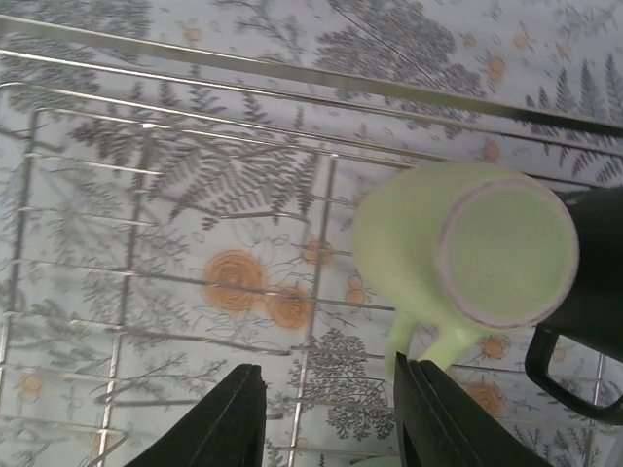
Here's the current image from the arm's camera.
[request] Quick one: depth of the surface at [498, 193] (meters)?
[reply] 0.148 meters
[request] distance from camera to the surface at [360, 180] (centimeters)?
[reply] 27.6 centimeters
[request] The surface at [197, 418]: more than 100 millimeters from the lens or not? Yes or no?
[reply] no
